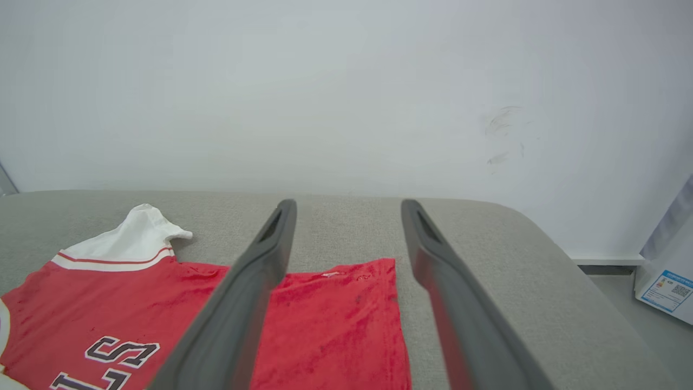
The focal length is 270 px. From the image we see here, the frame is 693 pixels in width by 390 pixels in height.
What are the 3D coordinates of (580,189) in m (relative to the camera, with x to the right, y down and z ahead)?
(0.594, -0.006, 0.656)

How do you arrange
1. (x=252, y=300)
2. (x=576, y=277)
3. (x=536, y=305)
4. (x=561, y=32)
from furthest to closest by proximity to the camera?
(x=561, y=32)
(x=576, y=277)
(x=536, y=305)
(x=252, y=300)

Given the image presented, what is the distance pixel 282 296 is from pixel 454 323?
250mm

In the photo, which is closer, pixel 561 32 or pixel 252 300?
pixel 252 300

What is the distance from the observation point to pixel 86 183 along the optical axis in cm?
74.0

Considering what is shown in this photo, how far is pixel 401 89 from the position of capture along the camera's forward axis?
0.570 m

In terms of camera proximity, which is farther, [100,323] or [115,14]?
[115,14]

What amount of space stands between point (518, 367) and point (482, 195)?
70.2cm

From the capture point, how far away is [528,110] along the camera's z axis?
574mm

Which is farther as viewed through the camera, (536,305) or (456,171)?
(456,171)

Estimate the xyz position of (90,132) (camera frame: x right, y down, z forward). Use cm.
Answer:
(-66.1, -15.3, 66.3)

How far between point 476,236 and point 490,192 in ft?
1.093

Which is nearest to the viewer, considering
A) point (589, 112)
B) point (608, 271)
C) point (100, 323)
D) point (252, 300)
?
point (252, 300)

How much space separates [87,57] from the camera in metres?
0.575

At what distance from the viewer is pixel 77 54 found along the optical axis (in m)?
0.573

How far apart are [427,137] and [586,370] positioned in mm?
484

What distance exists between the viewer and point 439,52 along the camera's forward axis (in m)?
0.534

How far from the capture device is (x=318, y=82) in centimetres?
57.3

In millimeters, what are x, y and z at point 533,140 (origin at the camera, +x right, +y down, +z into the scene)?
(433, -119, 604)

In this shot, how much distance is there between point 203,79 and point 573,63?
2.575ft

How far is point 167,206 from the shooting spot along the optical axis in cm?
46.5

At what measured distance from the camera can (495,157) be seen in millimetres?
628

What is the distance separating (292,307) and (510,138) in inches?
23.58
